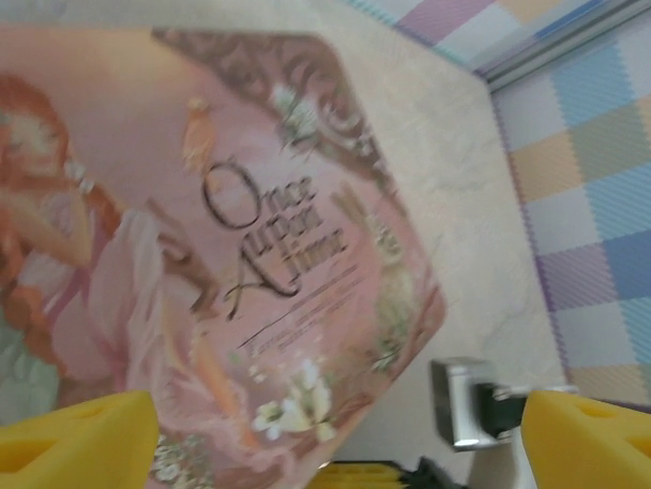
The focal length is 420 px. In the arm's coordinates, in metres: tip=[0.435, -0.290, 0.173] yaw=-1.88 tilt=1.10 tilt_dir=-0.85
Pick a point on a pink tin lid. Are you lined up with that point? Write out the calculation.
Pink tin lid: at (127, 189)
Spot straight below the gripper: (201, 422)
Offset right in the image ~ -0.037 m
Offset up in the image ~ 0.069 m
Image right, in the arm's axes = (cos(yaw), sin(yaw)) = (cos(-1.88), sin(-1.88)) = (-0.304, -0.953)
Image up, in the arm's axes = (-sin(yaw), cos(yaw)) = (0.953, -0.304)
Move = offset right * image right + offset up * image up = -0.037 * (-0.304, -0.953) + 0.069 * (0.953, -0.304) = (0.077, 0.014) m
Goal = tip + move = (0.435, -0.290) + (0.077, 0.014) = (0.512, -0.276) m
Length of the move = sqrt(0.077**2 + 0.014**2) = 0.078 m
Lined up (within 0.02 m)? 0.078 >= 0.02, so no
